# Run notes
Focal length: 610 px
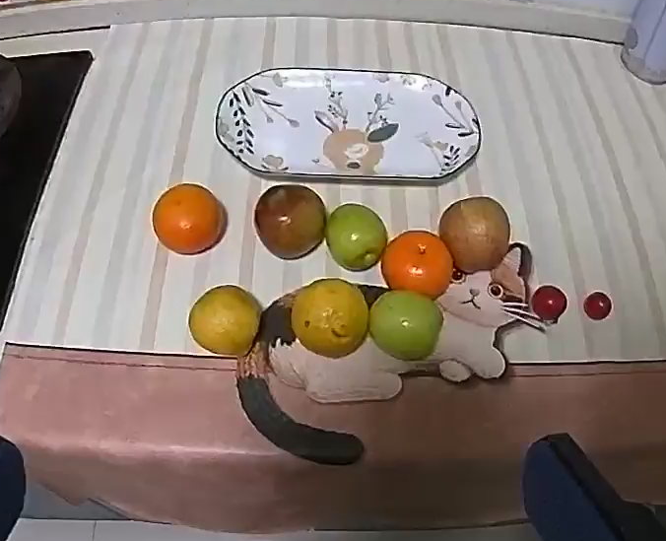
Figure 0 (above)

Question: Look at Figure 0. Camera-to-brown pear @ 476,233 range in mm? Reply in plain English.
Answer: Approximately 526 mm.

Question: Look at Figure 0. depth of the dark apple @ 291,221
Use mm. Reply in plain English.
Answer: It's roughly 517 mm from the lens.

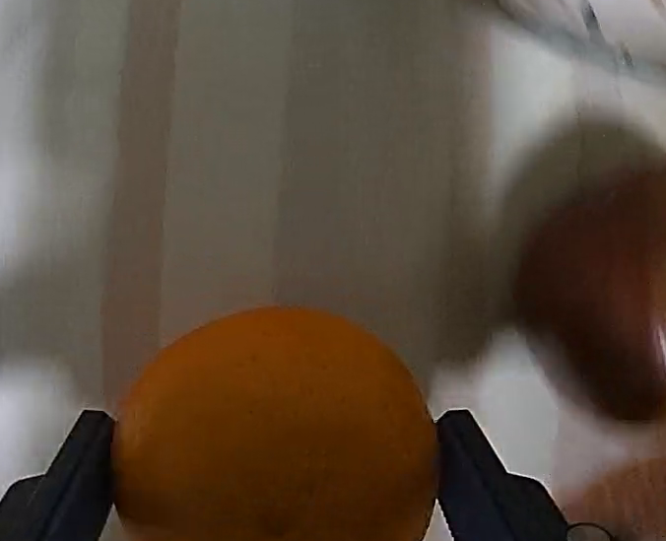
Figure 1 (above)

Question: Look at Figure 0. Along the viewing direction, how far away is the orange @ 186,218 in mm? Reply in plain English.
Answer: Around 523 mm.

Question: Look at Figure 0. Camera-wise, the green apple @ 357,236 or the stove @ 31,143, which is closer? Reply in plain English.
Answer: Looks like the green apple.

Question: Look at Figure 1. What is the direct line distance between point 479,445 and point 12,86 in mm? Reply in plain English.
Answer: It comes to 133 mm.

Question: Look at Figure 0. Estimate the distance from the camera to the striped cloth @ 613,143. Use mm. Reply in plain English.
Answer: 661 mm.

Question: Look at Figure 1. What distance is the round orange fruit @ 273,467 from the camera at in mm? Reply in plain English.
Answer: That's 87 mm.

